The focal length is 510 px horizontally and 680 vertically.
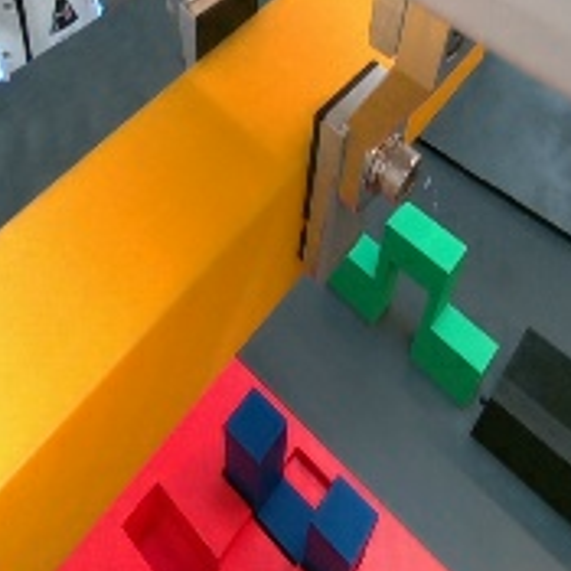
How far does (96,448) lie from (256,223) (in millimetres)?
48

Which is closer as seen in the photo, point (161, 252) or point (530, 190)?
point (161, 252)

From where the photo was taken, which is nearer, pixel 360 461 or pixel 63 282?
pixel 63 282

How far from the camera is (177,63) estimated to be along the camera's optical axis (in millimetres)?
508

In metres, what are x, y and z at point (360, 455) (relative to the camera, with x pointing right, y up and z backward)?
(0.063, -0.109, -0.442)

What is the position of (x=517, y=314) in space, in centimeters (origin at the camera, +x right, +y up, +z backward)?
(22.9, -2.2, -52.8)

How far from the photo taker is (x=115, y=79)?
467 millimetres

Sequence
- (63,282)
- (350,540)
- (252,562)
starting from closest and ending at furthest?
(63,282)
(350,540)
(252,562)

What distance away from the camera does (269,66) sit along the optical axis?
0.129m

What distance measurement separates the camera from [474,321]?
1.708 feet

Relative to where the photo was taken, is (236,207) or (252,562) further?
(252,562)

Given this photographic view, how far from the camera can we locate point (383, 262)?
463 millimetres

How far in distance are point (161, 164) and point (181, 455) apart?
11.33 inches

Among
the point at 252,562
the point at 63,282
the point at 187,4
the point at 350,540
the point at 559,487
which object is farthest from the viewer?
the point at 559,487

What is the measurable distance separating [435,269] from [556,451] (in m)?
0.135

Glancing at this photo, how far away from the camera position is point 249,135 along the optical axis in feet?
0.387

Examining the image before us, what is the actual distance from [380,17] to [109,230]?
0.064 m

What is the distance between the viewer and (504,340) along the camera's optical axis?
511mm

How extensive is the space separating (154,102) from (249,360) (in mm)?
370

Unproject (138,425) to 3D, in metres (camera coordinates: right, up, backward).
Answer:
(-0.032, -0.023, -0.107)

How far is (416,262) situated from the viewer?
43.5 centimetres

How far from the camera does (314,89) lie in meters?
0.127

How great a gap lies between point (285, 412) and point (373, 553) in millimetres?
98
